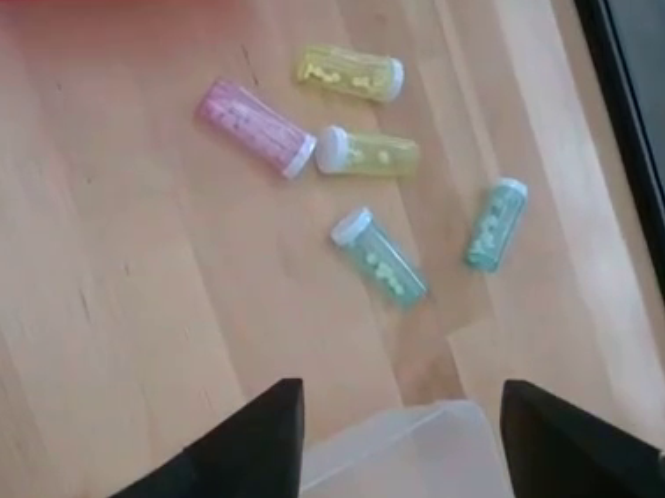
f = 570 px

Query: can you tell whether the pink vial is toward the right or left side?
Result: left
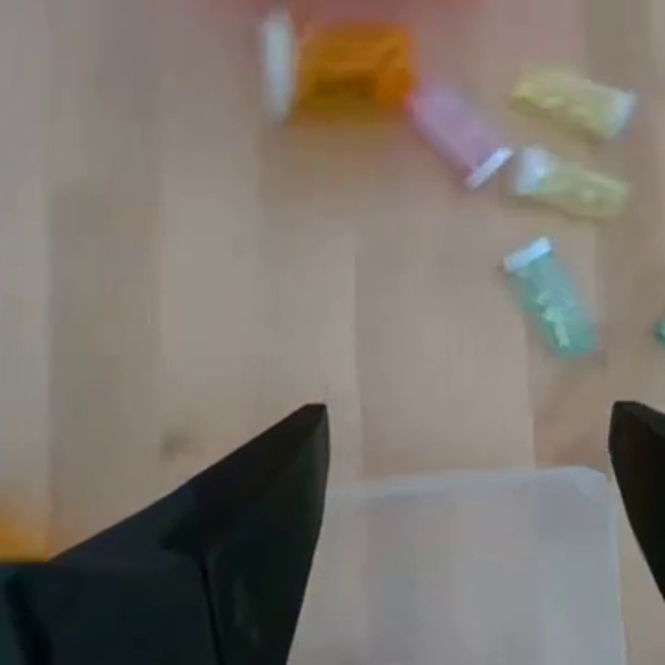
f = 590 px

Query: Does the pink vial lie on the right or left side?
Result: right
